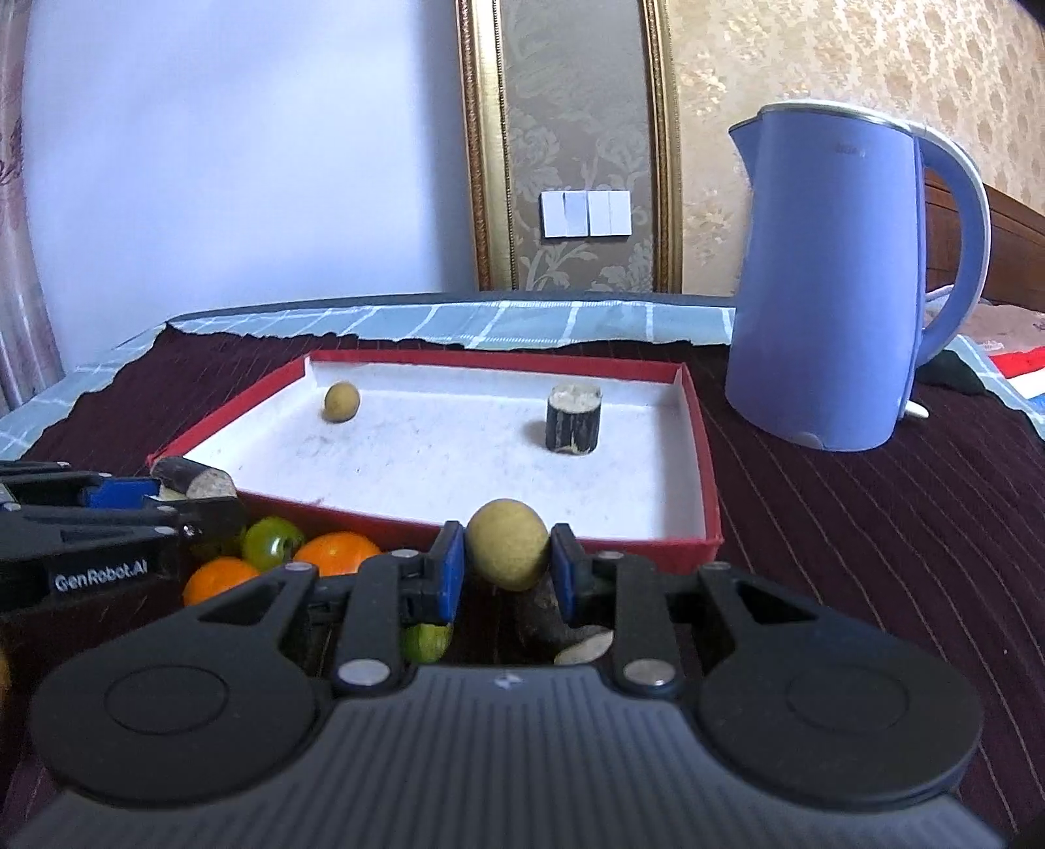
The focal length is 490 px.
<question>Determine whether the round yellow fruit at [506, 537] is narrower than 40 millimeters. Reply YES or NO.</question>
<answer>YES</answer>
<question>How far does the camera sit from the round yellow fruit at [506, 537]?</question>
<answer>Approx. 134 millimeters</answer>
